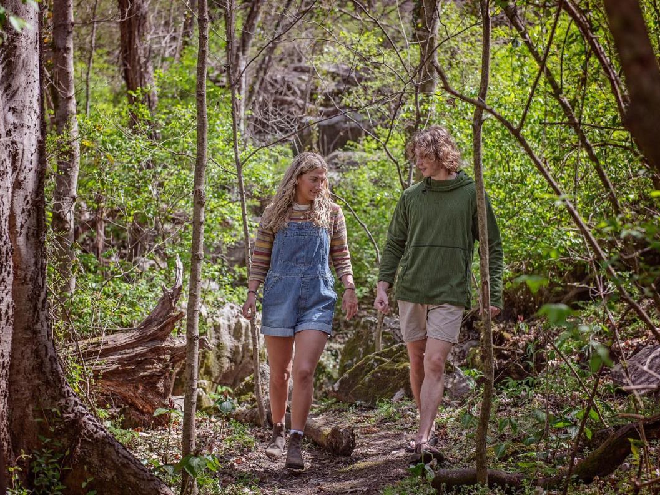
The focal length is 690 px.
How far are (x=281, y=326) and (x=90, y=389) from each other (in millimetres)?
1938

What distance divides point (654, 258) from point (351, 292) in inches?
199

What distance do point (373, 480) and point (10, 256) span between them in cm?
265

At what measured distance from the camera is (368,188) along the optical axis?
43.8 ft

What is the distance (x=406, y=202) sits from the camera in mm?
5315

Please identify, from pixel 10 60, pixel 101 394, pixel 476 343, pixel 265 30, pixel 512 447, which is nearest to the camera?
pixel 10 60

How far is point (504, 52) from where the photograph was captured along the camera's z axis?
1134 cm

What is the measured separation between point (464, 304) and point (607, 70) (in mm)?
2350

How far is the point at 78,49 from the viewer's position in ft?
47.0

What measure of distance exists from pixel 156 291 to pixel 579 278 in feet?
18.5

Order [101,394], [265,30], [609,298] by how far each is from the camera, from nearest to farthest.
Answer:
[609,298] → [101,394] → [265,30]

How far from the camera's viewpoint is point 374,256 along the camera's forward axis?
13.2m

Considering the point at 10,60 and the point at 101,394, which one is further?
the point at 101,394

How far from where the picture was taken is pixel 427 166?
16.4ft

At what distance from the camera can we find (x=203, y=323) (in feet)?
26.0

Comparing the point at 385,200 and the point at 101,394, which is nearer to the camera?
the point at 101,394

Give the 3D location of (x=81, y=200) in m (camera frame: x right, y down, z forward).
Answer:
(-3.26, -0.62, 8.95)

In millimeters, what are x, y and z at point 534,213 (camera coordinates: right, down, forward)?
(2066, -347, 7059)

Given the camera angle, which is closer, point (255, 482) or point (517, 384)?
point (255, 482)

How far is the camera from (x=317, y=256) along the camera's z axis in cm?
492

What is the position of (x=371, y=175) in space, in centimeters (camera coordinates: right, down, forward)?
(81, -142, 1362)

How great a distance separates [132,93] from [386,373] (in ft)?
19.8

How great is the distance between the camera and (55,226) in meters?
7.27
